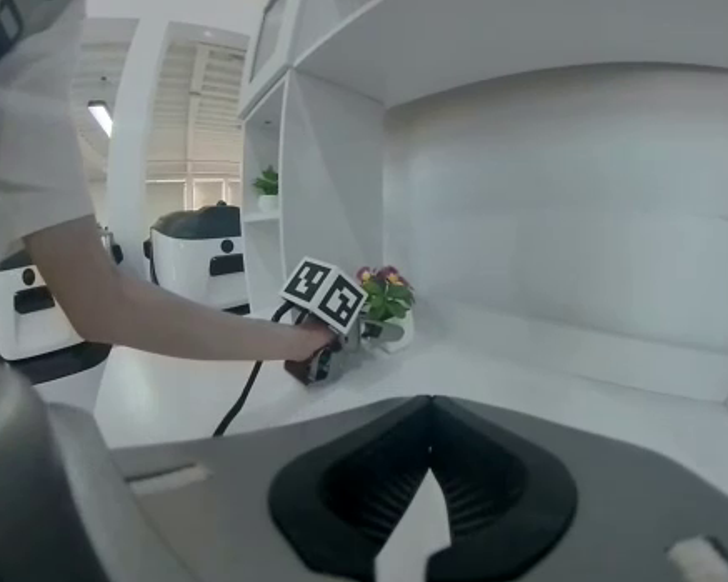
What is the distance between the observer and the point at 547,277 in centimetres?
34.8

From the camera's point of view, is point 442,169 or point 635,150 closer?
point 635,150

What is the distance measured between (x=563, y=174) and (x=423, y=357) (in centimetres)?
39.5

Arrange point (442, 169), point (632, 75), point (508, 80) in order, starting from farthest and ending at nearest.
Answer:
point (442, 169) > point (508, 80) > point (632, 75)

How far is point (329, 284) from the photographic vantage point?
1.029ft

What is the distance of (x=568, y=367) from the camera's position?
1.016ft

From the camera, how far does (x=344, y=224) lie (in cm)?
48.6

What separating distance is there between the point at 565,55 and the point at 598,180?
0.202 metres

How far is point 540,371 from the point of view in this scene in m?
0.334

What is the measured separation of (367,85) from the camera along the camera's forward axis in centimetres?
40.5

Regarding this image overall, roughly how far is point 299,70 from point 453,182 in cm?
35.9

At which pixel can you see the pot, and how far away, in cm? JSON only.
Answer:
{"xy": [385, 307], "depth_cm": 41.0}

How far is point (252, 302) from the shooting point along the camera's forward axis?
67.8 centimetres

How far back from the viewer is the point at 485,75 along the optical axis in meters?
0.309

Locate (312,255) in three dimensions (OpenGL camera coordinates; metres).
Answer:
(-0.093, 0.062, -0.459)

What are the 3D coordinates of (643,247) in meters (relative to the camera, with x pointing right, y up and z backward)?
(0.392, 0.059, -0.215)

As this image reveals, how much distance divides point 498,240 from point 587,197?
0.172 meters

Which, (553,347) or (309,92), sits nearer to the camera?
(553,347)
